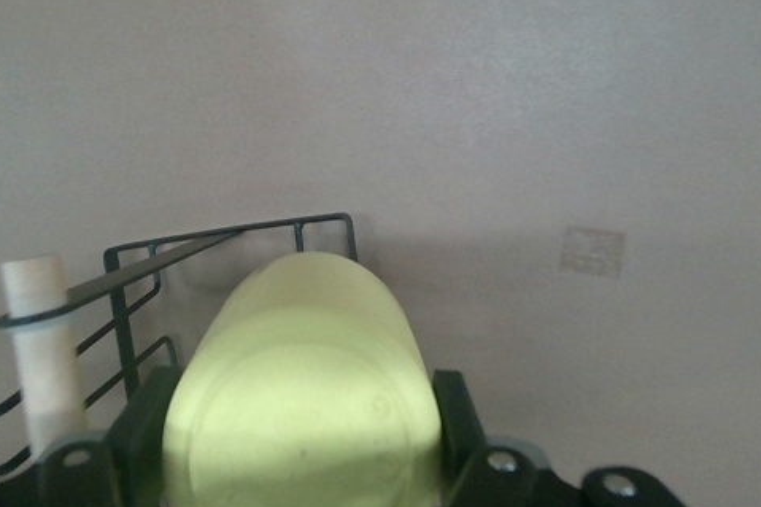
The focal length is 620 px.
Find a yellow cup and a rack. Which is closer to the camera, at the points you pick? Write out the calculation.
Yellow cup: pixel (299, 402), depth ≈ 11.8 cm
Rack: pixel (178, 255), depth ≈ 31.1 cm
Compare the depths: 11.8 < 31.1
Closer to the camera: yellow cup
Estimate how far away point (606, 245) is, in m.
0.305
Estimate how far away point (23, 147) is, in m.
0.333
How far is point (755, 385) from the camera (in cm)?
29.9
